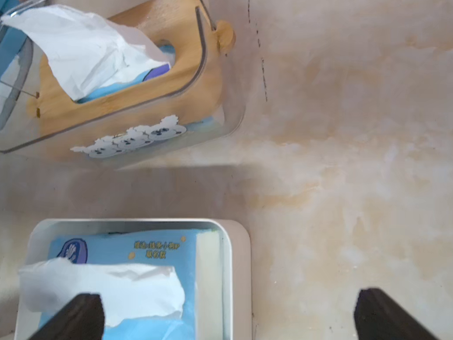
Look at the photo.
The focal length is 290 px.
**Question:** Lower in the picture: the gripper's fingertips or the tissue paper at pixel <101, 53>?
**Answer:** the gripper's fingertips

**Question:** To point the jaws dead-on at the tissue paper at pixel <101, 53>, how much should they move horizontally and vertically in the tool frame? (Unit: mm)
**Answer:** left: 108 / up: 42

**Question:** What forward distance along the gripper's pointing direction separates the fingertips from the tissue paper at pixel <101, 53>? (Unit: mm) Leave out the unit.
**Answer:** 193

